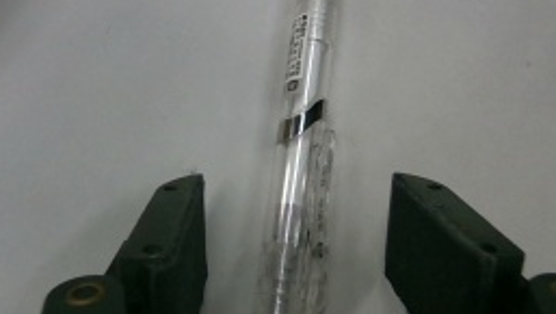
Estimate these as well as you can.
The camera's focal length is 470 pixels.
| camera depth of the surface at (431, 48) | 14.0 cm |
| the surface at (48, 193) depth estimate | 11.3 cm |
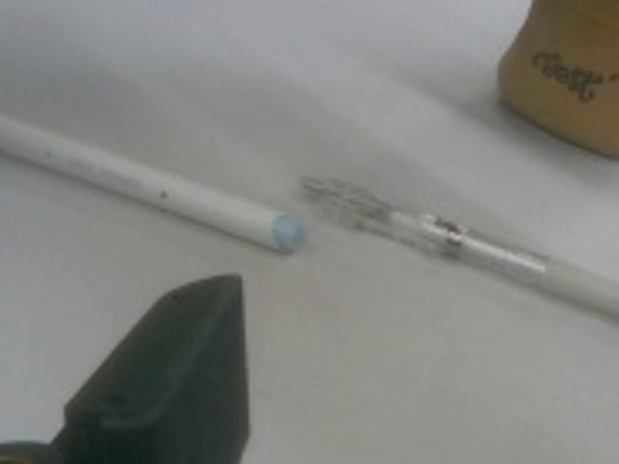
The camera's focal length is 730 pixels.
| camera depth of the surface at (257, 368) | 21.6 cm |
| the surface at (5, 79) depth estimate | 32.8 cm |
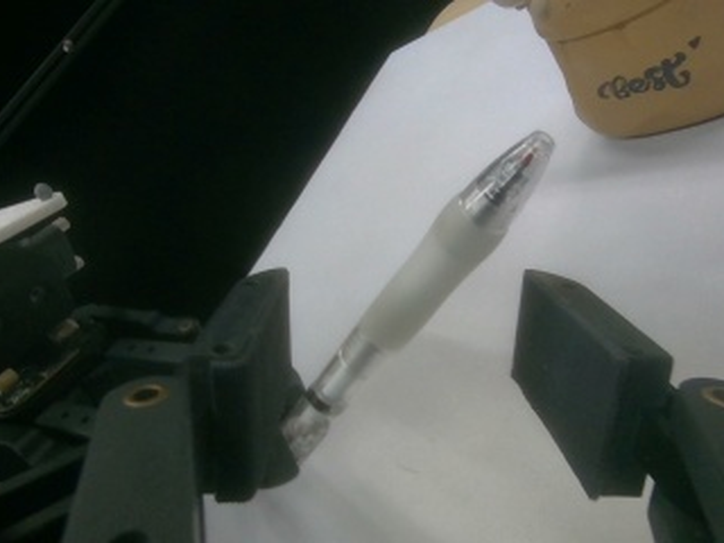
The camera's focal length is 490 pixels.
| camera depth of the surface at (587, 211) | 21.7 cm |
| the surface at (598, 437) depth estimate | 7.3 cm |
